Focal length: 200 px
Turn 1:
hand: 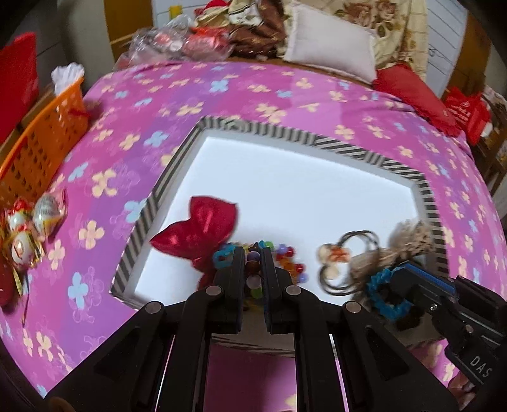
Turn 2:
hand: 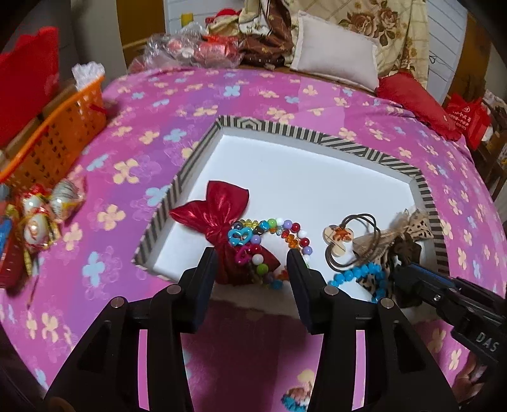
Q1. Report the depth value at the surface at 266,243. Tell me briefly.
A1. 0.190 m or so.

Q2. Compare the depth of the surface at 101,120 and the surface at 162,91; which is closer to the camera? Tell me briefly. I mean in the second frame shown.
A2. The surface at 101,120 is closer to the camera.

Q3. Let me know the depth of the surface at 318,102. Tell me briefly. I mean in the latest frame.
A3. Maybe 0.384 m.

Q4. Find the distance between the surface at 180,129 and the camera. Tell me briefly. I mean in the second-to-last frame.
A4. Around 0.273 m.

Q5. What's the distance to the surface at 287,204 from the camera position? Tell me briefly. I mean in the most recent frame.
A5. That's 0.217 m.

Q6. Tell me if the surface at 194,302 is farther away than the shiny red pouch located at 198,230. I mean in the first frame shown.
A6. Nope.

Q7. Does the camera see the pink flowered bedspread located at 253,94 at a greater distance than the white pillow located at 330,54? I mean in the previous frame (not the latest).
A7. Nope.

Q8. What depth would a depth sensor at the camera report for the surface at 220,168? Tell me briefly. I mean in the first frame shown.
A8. Its depth is about 0.227 m.

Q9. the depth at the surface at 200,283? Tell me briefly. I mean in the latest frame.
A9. Around 0.084 m.

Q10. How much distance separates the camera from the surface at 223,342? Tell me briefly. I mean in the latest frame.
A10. 0.137 m from the camera.

